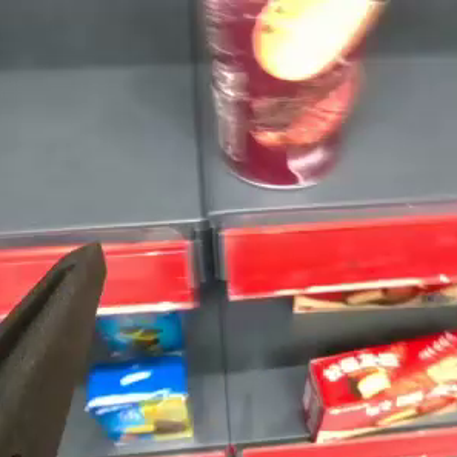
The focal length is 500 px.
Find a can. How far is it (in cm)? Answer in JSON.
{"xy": [283, 43], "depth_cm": 19.9}
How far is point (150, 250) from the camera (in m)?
0.252
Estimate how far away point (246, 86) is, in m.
0.220
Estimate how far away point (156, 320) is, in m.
0.583
